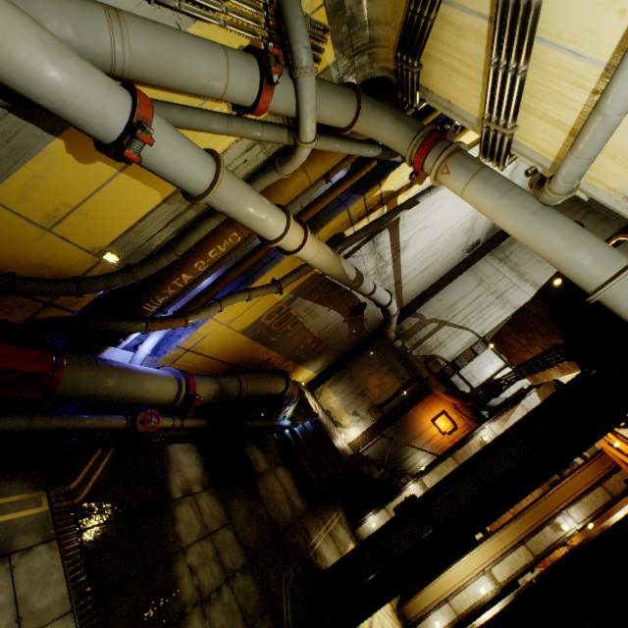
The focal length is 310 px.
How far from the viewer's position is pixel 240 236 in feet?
18.4

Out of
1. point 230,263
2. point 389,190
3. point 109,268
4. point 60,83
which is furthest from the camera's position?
point 389,190

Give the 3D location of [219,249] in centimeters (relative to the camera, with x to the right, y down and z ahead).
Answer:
(-167, -113, 554)

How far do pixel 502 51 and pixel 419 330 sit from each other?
1313cm

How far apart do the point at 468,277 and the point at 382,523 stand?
11464mm

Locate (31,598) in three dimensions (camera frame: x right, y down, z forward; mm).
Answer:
(-2815, 2834, 3133)

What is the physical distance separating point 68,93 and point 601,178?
486cm

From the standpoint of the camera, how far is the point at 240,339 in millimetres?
8789

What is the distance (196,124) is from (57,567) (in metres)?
5.25

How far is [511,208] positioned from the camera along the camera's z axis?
3.92 meters

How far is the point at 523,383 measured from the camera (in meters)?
13.4

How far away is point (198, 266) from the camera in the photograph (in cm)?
554

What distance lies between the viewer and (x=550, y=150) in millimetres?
3500

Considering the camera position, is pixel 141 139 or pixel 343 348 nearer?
pixel 141 139

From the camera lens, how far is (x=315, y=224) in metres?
7.31

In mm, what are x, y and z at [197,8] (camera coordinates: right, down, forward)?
(-1196, -3145, 3230)

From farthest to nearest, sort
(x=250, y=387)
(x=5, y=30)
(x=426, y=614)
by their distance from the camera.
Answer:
(x=426, y=614) → (x=250, y=387) → (x=5, y=30)

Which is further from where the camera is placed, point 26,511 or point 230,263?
point 230,263

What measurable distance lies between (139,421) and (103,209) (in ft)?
11.4

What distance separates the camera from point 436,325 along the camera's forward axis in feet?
49.8

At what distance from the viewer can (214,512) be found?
609cm

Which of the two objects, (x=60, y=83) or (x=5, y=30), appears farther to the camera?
(x=60, y=83)

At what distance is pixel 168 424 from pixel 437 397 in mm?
11694
